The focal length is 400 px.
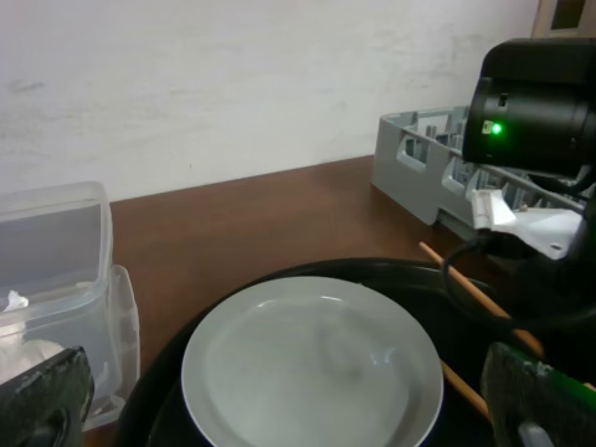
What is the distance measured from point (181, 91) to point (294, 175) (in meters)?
0.22

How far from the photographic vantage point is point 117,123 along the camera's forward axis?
1.807ft

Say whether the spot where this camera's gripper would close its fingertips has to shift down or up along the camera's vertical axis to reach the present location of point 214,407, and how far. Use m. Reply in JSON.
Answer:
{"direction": "down", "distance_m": 0.093}

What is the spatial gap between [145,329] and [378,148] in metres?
0.42

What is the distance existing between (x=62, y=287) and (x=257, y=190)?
0.30m

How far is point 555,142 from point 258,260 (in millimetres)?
316

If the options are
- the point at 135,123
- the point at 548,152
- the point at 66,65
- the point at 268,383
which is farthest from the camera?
the point at 135,123

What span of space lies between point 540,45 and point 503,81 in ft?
0.07

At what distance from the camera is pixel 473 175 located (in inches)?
17.39

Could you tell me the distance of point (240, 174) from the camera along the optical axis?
66.0 centimetres

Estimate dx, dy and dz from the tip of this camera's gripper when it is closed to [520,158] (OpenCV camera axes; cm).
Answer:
(12.0, -6.8, 11.9)

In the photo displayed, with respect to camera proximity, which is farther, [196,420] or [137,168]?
[137,168]

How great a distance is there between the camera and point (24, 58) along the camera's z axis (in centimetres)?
47.8

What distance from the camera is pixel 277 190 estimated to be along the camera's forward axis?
0.62 meters

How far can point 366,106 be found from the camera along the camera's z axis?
2.312 ft

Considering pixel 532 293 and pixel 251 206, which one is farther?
pixel 251 206

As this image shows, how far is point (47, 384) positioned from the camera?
0.254 feet

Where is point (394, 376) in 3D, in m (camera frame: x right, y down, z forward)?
(0.072, 0.115, 0.303)

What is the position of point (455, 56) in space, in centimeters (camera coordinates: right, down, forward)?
(28.6, -30.5, 73.8)

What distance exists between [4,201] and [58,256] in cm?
6.8

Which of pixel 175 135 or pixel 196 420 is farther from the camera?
pixel 175 135

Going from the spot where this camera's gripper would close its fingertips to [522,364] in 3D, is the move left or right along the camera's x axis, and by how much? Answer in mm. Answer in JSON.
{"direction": "right", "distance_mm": 48}

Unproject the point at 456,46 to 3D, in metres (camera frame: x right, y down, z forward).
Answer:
(0.285, -0.320, 0.730)

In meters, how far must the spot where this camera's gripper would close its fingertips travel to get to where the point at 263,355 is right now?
0.24

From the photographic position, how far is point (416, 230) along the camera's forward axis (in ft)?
1.67

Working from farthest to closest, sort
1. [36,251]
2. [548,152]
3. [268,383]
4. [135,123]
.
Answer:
[135,123], [36,251], [268,383], [548,152]

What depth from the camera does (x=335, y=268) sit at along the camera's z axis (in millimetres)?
402
